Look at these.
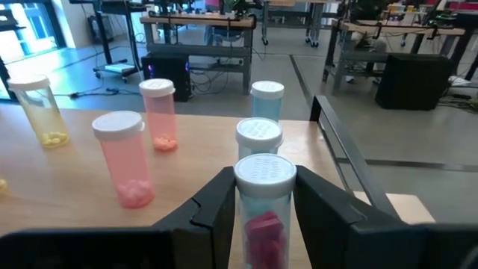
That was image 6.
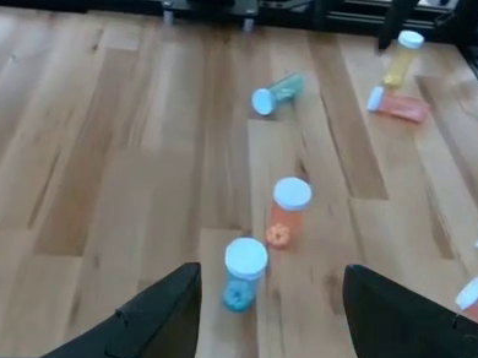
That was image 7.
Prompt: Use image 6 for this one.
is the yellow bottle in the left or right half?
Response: left

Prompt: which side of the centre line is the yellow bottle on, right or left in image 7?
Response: right

